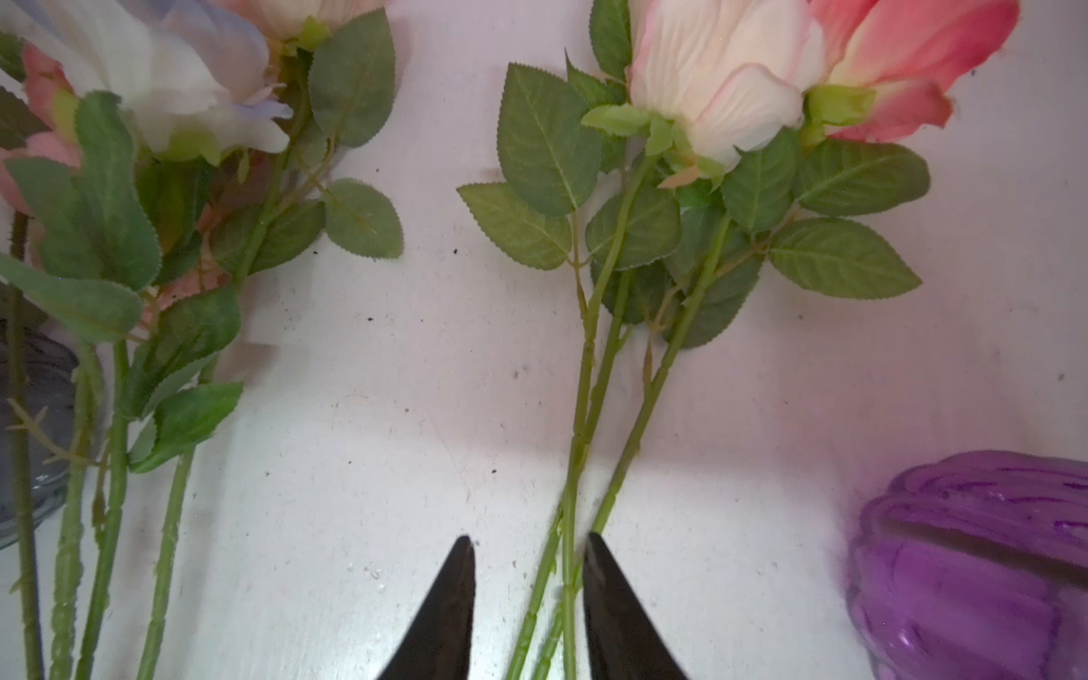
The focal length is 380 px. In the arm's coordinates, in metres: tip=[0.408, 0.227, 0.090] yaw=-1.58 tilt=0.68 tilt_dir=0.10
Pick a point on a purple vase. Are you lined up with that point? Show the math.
Purple vase: pixel (953, 612)
Where the gripper would land if it went straight down: (532, 497)
Gap right in the picture ≈ 0.131 m
Gap up in the picture ≈ -0.024 m
Picture right, in the arm's axes = (cos(yaw), sin(yaw)) = (cos(-1.58), sin(-1.58)) = (-0.009, -1.000)
Picture up, in the arm's axes = (-sin(yaw), cos(yaw)) = (1.000, -0.009)
Move = gap right × picture right + gap up × picture up = 0.131 × (-0.009, -1.000) + (-0.024) × (1.000, -0.009) = (-0.025, -0.131) m
New position = tip + move = (0.408, 0.227) + (-0.025, -0.131) = (0.383, 0.096) m
Distance to move = √((-0.025)² + (-0.131)²) = 0.133 m
Lined up (within 0.02 m)? 0.133 ≥ 0.02, so no
